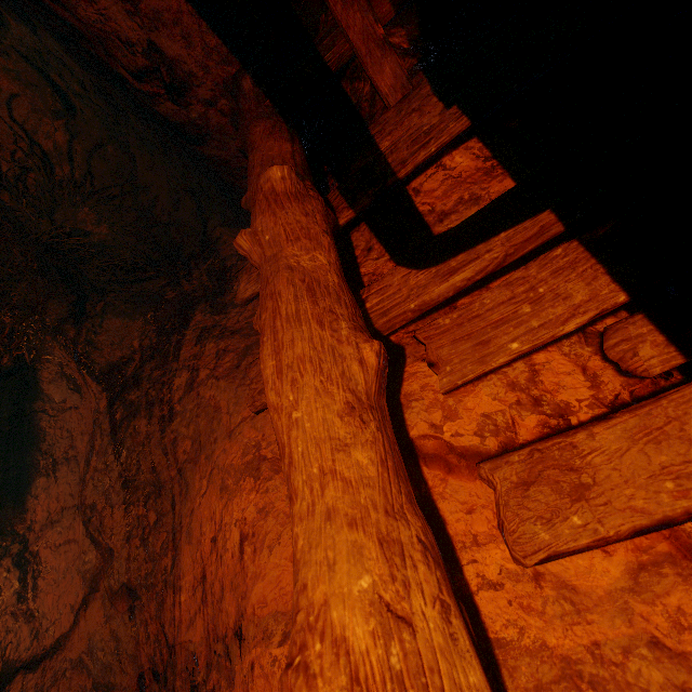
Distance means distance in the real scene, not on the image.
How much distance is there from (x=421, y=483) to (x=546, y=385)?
19.7 inches

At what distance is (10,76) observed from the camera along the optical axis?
7.38 feet

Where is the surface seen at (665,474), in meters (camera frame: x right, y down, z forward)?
(0.69, 0.28, 0.75)

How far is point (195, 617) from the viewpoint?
1.71 m

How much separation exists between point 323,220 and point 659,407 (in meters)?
1.25

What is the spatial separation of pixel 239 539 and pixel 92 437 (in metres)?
2.11

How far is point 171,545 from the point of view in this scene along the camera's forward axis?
206 centimetres

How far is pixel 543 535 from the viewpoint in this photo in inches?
32.7

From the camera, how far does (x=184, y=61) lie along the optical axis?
7.61ft

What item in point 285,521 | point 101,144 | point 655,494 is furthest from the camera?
point 101,144

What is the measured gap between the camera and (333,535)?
29.5 inches

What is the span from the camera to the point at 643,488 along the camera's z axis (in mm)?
761

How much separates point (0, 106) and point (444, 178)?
291 cm

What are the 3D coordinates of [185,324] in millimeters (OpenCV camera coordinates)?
(-1335, -175, 2877)

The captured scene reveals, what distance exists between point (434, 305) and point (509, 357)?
0.35m

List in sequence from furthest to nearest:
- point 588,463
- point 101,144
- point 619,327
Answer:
point 101,144
point 619,327
point 588,463

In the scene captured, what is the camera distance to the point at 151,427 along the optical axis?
246 cm

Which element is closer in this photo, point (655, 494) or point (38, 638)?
point (655, 494)

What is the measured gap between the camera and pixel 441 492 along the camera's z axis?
103 cm

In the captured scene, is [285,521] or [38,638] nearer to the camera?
[285,521]

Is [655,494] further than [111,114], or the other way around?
[111,114]

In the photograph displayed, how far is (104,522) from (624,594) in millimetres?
3080

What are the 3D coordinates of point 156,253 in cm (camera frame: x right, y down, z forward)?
(-176, -86, 321)
